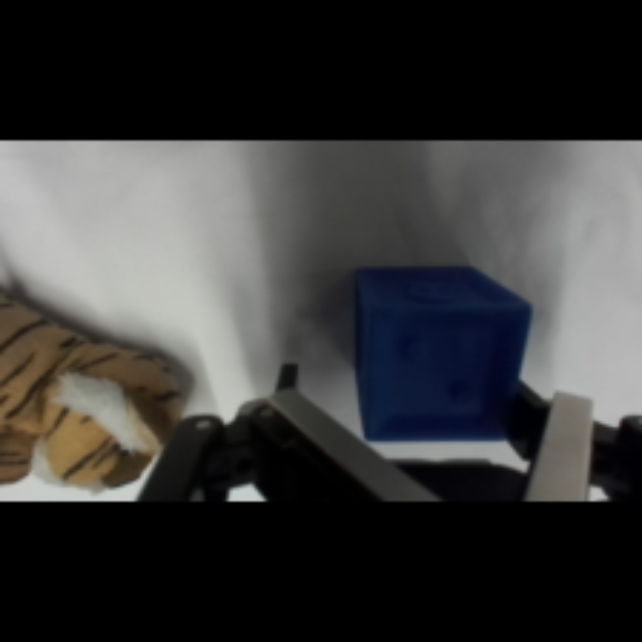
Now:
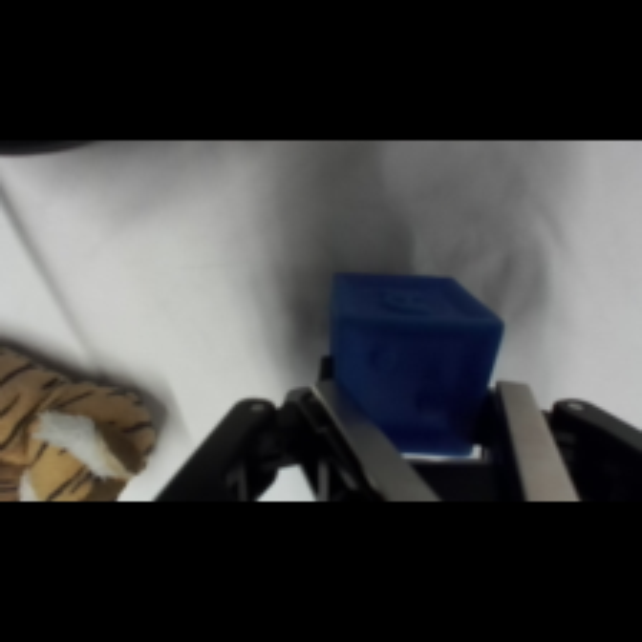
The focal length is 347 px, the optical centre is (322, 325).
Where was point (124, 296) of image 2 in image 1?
[154, 246]
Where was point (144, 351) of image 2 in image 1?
[174, 311]
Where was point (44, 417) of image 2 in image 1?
[65, 379]
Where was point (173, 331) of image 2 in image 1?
[208, 289]
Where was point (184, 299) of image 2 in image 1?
[224, 252]
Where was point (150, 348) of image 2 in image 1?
[181, 308]
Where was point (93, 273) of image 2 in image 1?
[119, 217]
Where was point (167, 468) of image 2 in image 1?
hidden
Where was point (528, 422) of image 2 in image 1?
on the gripper
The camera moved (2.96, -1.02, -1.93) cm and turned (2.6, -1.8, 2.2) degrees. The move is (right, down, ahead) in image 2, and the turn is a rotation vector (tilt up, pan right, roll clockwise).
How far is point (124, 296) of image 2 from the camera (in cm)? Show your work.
In image 1: (154, 246)
Lens distortion: small
With the camera's turn undone = (154, 246) rotated by (-2.6, 1.8, -2.2) degrees = (166, 270)
Parallax in x = 166 − 124 = 42 px
Pixels from centre = 166 − 322 = -156 px
Depth = (focal length × move right − pixels from centre × move ahead) / parallax = (347 × 2.96 − (-156) × (-1.93)) / 42 = (1027.12 − 301.08) / 42 = 726.04 / 42 = 17.3 cm
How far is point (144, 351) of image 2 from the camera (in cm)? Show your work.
In image 1: (174, 311)
Lens distortion: small
With the camera's turn undone = (174, 311) rotated by (-2.6, 1.8, -2.2) degrees = (187, 332)
Parallax in x = 187 − 144 = 43 px
Pixels from centre = 187 − 322 = -135 px
Depth = (focal length × move right − pixels from centre × move ahead) / parallax = (347 × 2.96 − (-135) × (-1.93)) / 43 = (1027.12 − 260.55) / 43 = 766.57 / 43 = 17.8 cm
